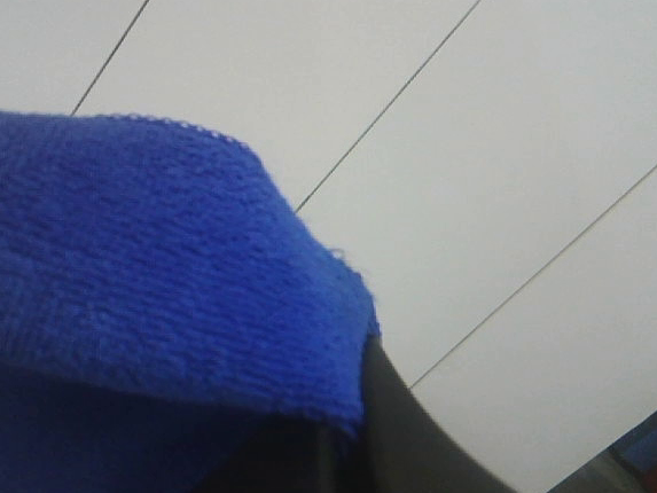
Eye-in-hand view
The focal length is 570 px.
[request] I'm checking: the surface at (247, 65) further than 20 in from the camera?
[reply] yes
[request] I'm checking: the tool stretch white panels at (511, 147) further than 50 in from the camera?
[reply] no
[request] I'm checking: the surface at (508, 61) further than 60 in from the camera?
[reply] no
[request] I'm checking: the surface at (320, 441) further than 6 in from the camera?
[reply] no
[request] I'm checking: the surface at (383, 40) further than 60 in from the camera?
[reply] no
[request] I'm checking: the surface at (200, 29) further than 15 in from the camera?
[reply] yes
